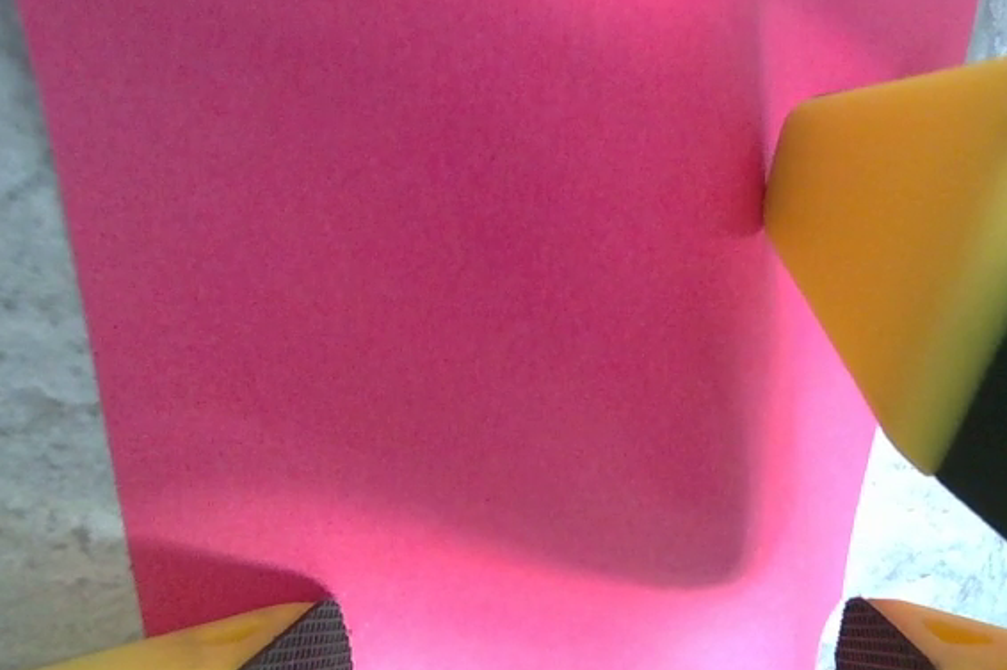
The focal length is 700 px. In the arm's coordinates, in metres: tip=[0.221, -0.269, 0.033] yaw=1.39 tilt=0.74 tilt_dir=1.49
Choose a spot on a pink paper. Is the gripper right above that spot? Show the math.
Pink paper: at (459, 356)
Spot straight below the gripper: (493, 562)
Error right in the image ≈ -0.004 m
Error up in the image ≈ 0.035 m
Image right, in the arm's axes = (cos(yaw), sin(yaw)) = (cos(1.39), sin(1.39)) = (0.180, 0.984)
Image up, in the arm's axes = (-sin(yaw), cos(yaw)) = (-0.984, 0.180)
Move = error right · image right + error up · image up = -0.004 · (0.180, 0.984) + 0.035 · (-0.984, 0.180) = (-0.035, 0.002) m
Goal = tip + move = (0.221, -0.269) + (-0.035, 0.002) = (0.186, -0.267) m
Distance to move = √((-0.035)² + 0.002²) = 0.035 m
Lined up (within 0.02 m)? 0.035 ≥ 0.02, so no
